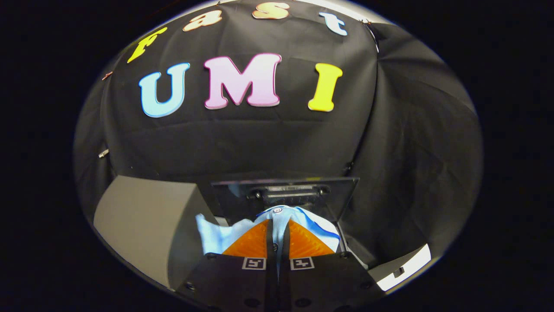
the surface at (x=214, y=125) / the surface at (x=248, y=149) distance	0.224 meters.
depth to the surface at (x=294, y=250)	0.079 meters.
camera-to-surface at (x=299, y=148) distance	0.757 meters.
